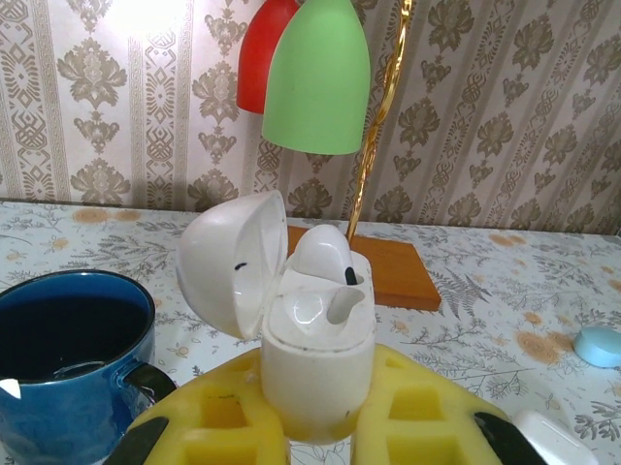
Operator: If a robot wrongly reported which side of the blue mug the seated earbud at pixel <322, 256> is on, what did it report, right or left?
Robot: left
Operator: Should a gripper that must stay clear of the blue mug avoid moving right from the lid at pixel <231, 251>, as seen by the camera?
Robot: no
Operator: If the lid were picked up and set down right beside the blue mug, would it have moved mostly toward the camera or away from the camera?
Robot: away from the camera
